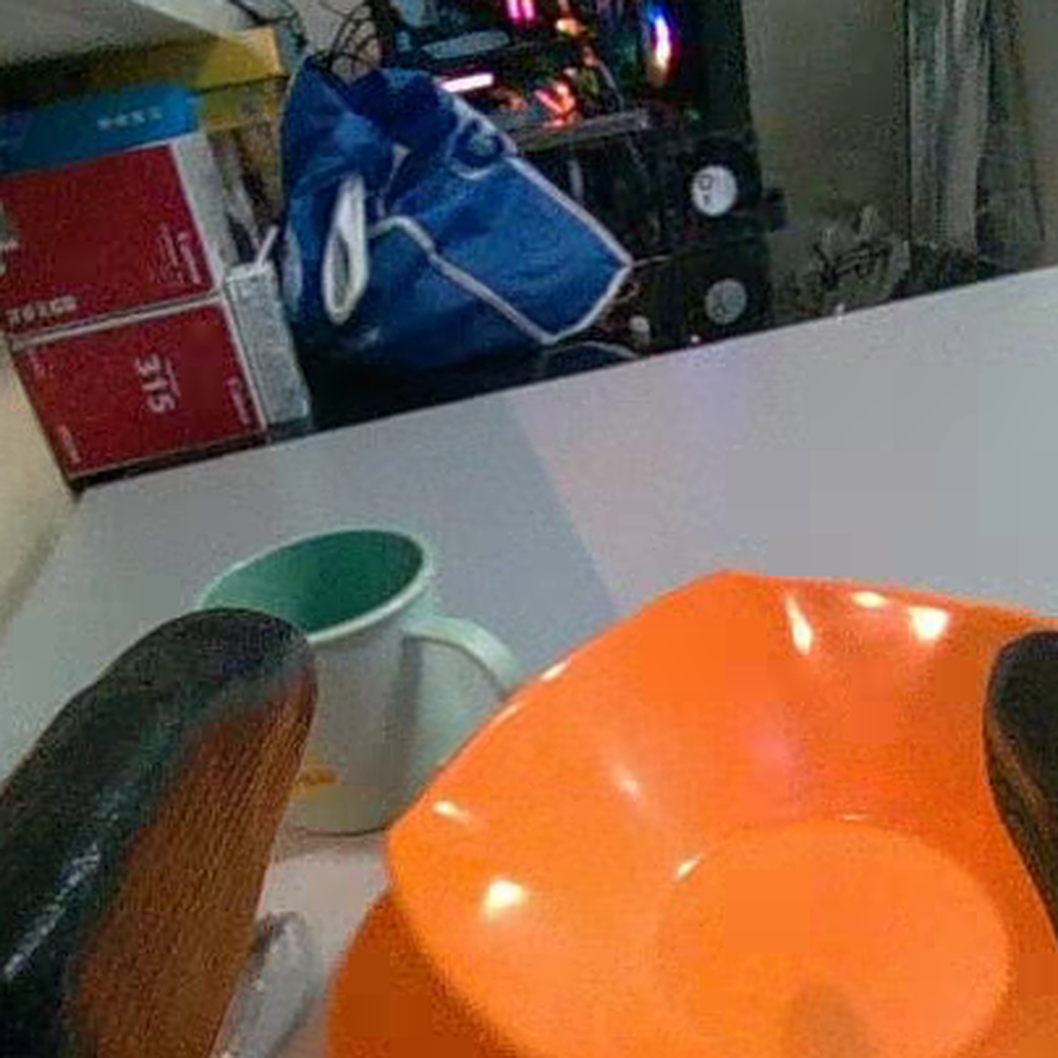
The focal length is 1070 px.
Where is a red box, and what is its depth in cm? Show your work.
Location: (147, 386)
Opposite edges: (38, 414), (244, 363)
Apparent span = √((244 − 38)² + (414 − 363)²) = 212 px
Physical span ≈ 14.7 cm
Depth = focal length × physical span / apparent span = 1070 × 14.7 / 212 = 74.2 cm
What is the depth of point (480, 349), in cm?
84.7
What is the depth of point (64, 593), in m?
0.577
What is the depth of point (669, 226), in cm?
103.8
